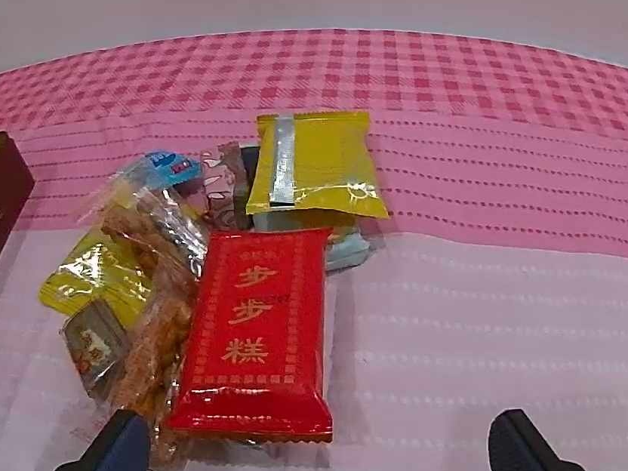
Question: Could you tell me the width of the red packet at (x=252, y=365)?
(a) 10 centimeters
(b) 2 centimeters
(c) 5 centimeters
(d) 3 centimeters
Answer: c

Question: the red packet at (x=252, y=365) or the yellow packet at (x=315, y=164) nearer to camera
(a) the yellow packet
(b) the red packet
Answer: b

